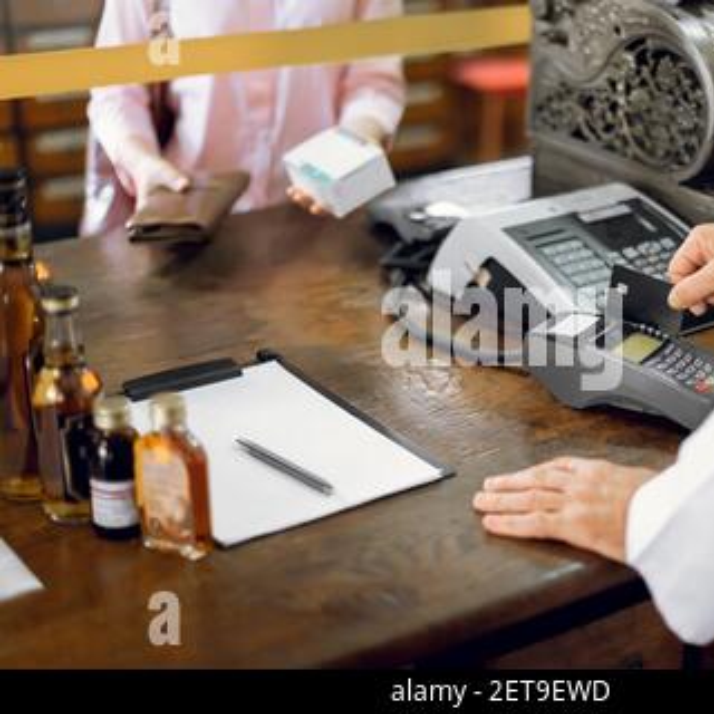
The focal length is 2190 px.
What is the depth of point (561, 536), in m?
1.97
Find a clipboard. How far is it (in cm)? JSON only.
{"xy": [300, 442], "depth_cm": 212.7}
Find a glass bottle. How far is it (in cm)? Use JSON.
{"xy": [65, 411], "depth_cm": 196.5}
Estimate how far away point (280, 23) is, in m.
2.76
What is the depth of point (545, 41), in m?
2.69
